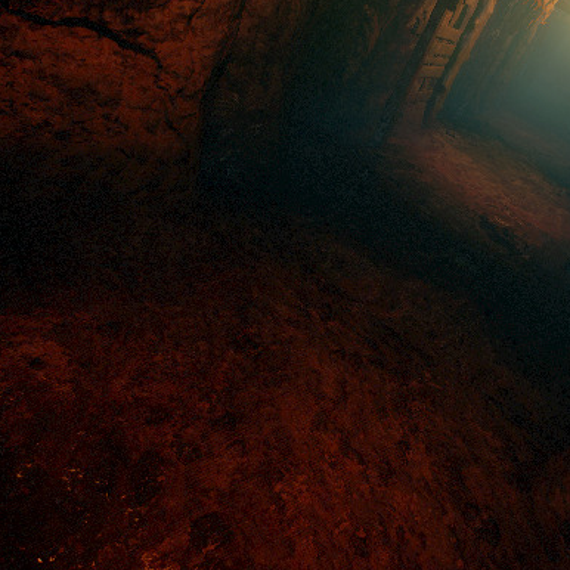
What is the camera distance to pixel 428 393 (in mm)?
4229

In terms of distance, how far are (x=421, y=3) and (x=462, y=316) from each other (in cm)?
541

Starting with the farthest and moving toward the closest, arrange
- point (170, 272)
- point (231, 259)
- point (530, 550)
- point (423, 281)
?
point (423, 281), point (231, 259), point (170, 272), point (530, 550)

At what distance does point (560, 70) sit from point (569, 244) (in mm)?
23810

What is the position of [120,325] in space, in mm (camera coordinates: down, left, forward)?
(280, 1184, 3672)

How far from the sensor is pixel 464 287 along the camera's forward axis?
5.62 meters

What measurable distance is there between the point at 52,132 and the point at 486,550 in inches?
176

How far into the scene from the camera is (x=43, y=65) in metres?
3.54

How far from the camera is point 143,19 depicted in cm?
372

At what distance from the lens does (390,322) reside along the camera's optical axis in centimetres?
497

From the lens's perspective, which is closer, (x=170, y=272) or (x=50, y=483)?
(x=50, y=483)

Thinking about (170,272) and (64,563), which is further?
(170,272)

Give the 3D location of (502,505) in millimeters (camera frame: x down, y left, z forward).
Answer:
(1677, -1681, 3571)

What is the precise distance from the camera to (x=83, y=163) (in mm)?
4156

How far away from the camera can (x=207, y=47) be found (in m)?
4.22

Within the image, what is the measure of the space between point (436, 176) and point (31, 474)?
7853 millimetres

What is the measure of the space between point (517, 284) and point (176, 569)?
5.87m

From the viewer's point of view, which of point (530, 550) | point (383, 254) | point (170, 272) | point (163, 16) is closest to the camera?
point (530, 550)

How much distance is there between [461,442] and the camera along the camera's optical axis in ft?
12.8

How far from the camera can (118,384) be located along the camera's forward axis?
11.0 ft

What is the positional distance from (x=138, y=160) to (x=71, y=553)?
3.01 meters

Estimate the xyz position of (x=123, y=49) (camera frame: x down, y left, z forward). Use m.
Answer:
(-1.88, 1.26, 3.78)

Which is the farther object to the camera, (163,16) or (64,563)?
(163,16)
